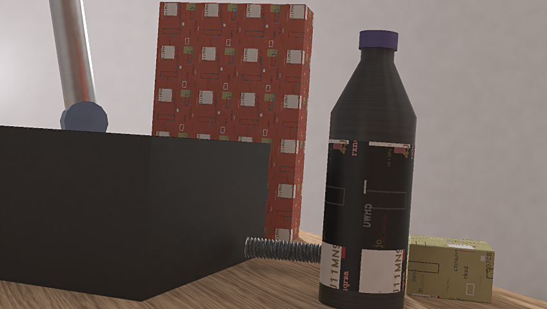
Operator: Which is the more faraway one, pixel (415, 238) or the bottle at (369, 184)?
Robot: pixel (415, 238)
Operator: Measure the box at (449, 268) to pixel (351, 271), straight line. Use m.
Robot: 0.110 m
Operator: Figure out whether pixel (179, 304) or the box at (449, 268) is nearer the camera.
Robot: pixel (179, 304)
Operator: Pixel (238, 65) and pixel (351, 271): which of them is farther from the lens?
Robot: pixel (238, 65)
